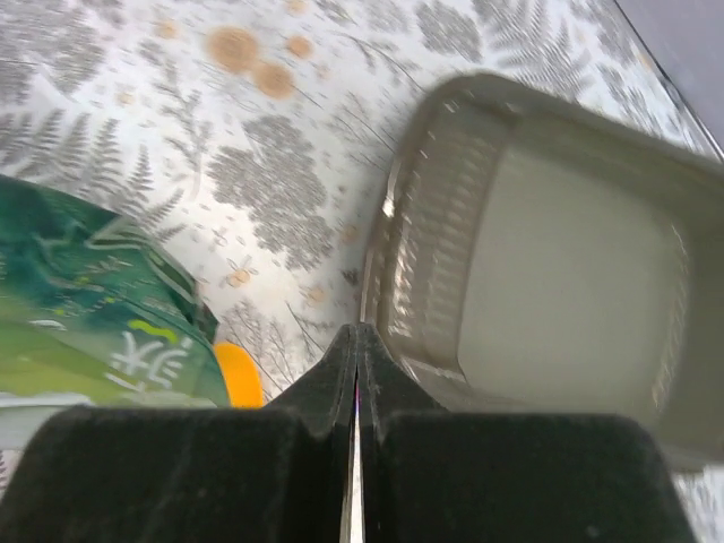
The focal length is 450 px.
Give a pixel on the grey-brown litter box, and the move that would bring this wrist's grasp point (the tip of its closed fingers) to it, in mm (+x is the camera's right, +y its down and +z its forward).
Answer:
(421, 260), offset (42, -30, 155)

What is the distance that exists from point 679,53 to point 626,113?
10.1 cm

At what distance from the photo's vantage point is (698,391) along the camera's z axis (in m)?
0.406

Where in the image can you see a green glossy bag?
(92, 317)

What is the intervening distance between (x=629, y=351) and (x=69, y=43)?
1.806 feet

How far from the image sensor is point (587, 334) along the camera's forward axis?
1.367ft

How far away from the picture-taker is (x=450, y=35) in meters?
0.414

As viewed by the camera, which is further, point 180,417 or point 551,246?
point 551,246

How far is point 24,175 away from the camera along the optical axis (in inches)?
12.57

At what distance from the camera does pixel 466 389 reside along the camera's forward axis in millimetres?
296

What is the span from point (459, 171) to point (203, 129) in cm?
20.4

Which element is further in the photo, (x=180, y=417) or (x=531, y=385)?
(x=531, y=385)

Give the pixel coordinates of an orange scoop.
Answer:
[240,378]

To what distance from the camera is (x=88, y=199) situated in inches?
12.88

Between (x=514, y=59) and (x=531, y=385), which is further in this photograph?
(x=514, y=59)

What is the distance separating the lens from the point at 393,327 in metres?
0.295

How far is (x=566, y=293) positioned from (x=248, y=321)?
28.8cm

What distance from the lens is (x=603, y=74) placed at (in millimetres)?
454

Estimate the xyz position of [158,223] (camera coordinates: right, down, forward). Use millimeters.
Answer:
(-156, -41, 338)

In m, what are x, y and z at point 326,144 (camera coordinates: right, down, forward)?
(-0.031, -0.112, 0.376)
